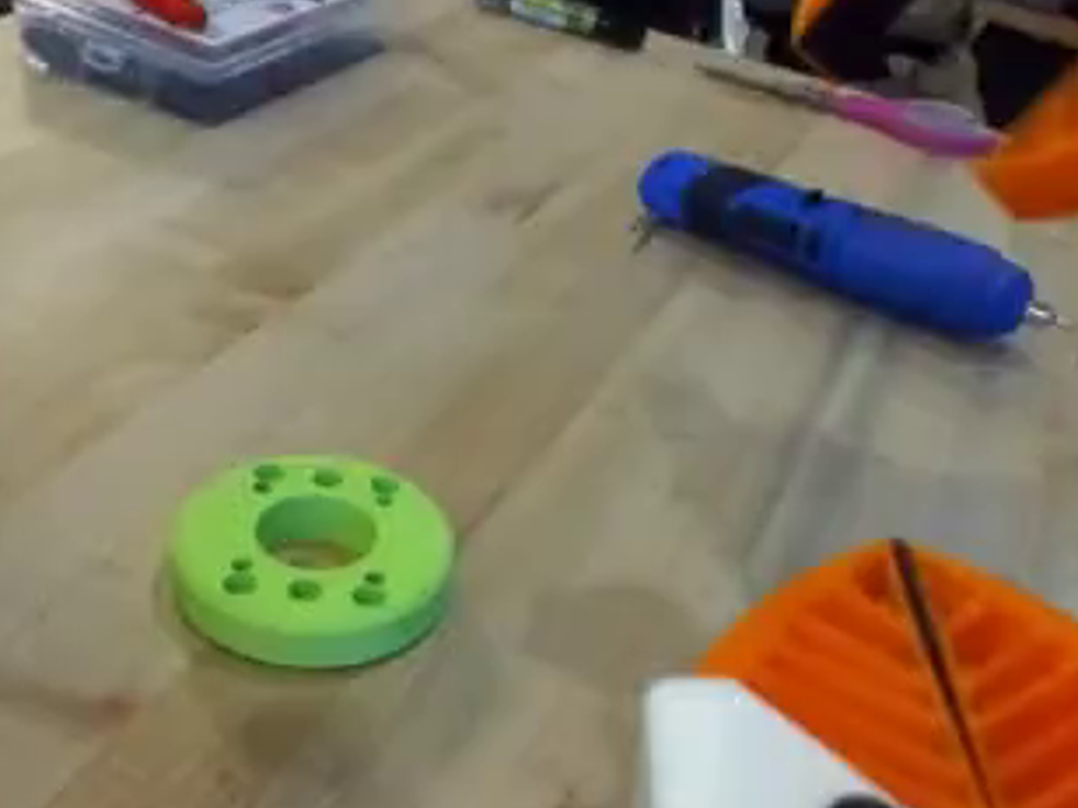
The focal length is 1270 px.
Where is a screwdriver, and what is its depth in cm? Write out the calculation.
Position in the image: (834, 239)
Opposite edges: (829, 292), (858, 206)
Apparent size = √((858 - 829)² + (292 - 206)²) = 91 px
Physical size ≈ 4.3 cm
Distance = focal length × physical size / apparent size = 1270 × 4.3 / 91 = 60.0 cm
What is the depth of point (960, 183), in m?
0.802
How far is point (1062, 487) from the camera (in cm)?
53.8
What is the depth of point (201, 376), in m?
0.496
